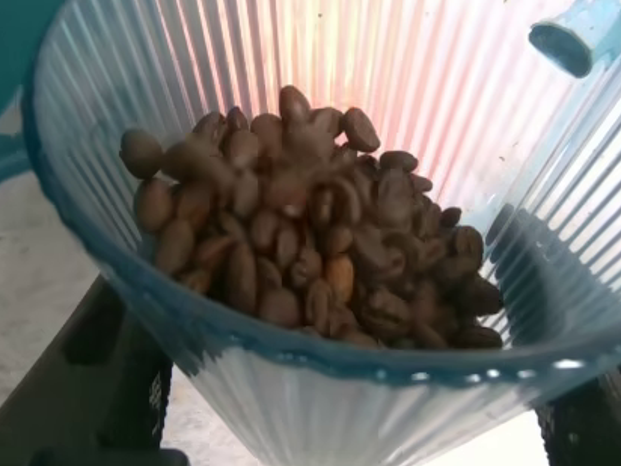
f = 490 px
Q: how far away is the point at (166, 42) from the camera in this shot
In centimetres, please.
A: 10.4 centimetres
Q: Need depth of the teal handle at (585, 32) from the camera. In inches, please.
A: 4.2 inches
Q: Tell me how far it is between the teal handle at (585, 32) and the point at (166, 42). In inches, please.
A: 3.5 inches
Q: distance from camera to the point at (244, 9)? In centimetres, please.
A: 11.3 centimetres
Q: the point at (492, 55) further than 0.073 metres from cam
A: yes
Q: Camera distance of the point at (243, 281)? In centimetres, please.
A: 9.8 centimetres
